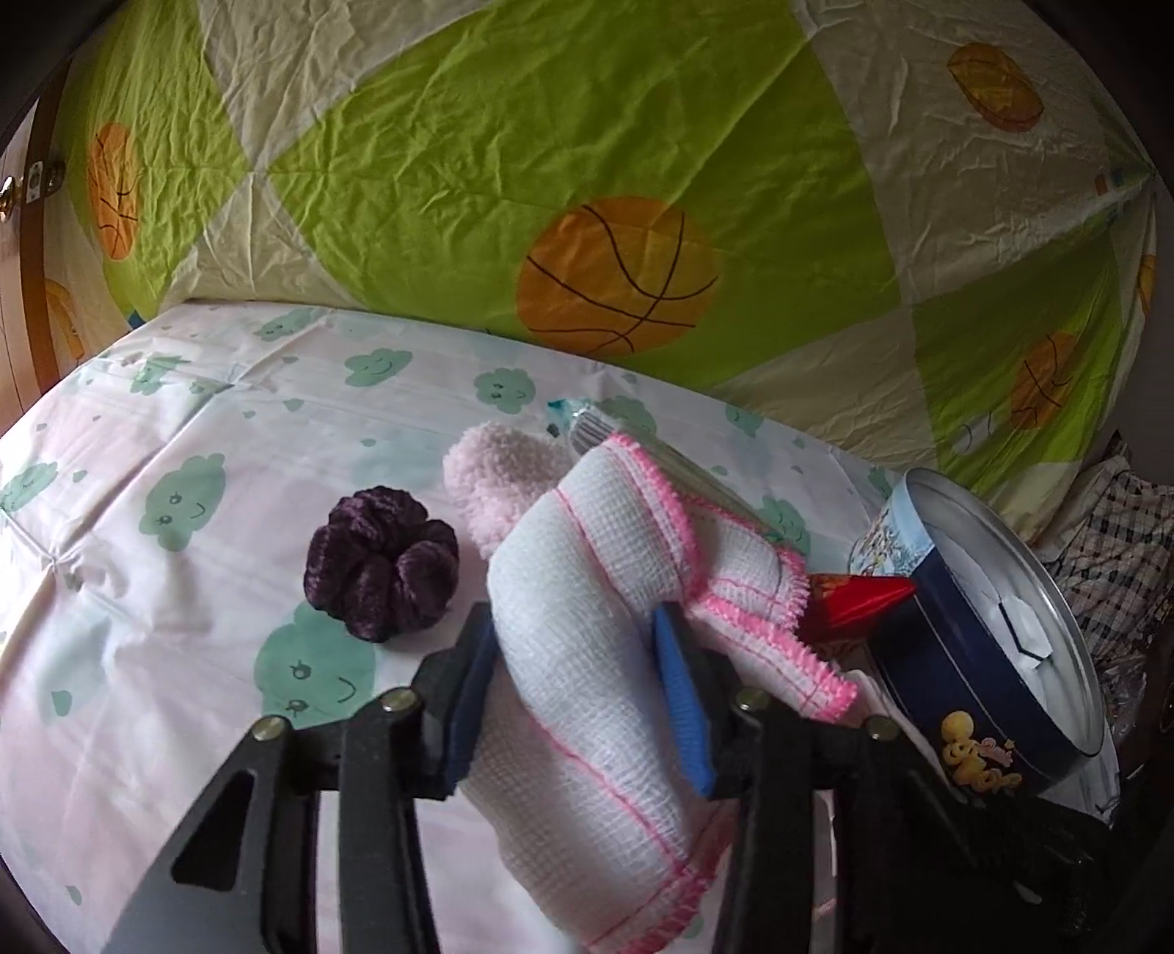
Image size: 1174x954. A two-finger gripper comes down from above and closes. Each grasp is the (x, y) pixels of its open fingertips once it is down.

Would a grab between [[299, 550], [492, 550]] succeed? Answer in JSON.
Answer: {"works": false, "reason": "blocked"}

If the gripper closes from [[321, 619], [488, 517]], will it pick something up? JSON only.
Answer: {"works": false, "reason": "blocked"}

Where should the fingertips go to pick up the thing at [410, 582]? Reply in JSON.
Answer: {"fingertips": [[323, 519], [477, 642]]}

